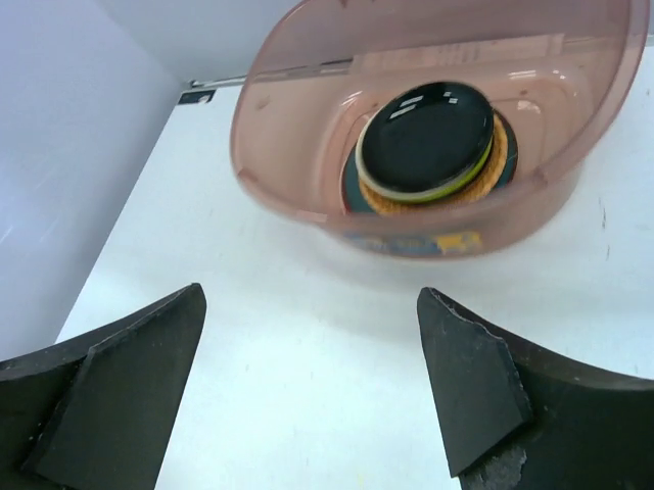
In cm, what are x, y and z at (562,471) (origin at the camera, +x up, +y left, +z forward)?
(-3.5, -3.8, 6.3)

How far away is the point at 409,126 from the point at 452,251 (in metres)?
0.155

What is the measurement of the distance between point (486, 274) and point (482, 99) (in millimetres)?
188

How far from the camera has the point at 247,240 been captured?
2.050 feet

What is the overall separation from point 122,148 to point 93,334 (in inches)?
34.29

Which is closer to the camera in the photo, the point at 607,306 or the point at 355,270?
the point at 607,306

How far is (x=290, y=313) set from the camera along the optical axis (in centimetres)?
53.4

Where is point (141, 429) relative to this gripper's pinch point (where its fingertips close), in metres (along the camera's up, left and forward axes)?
(-0.029, 0.041, -0.049)

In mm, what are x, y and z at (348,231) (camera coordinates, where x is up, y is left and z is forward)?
(19, -21, 386)

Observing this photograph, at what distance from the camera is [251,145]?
1.613ft

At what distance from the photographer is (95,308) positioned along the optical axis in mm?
732

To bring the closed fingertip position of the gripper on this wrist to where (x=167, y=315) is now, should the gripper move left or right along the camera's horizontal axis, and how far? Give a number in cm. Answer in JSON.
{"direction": "left", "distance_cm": 4.0}

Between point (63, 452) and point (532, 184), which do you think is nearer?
point (63, 452)

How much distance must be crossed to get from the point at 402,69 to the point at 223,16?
12.80 inches

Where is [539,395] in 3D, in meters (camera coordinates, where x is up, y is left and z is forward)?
(-0.024, -0.035, 0.065)

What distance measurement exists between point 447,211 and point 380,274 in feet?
0.573

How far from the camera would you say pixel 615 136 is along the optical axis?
0.434 meters

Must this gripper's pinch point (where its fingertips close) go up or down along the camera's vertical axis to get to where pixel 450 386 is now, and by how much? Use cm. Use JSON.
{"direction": "down", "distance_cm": 2.1}

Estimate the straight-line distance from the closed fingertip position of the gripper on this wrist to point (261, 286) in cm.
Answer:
43.7

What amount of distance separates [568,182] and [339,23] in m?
0.360

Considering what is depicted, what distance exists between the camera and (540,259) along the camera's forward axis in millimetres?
420

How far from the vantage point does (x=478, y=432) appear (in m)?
0.091

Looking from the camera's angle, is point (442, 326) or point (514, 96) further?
point (514, 96)

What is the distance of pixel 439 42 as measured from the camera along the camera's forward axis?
60.6 centimetres

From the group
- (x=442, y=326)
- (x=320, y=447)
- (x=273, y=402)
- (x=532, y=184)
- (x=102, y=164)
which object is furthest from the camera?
(x=102, y=164)

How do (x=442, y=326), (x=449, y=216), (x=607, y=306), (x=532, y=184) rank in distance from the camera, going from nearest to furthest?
(x=442, y=326), (x=532, y=184), (x=449, y=216), (x=607, y=306)

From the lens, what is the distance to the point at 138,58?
0.843m
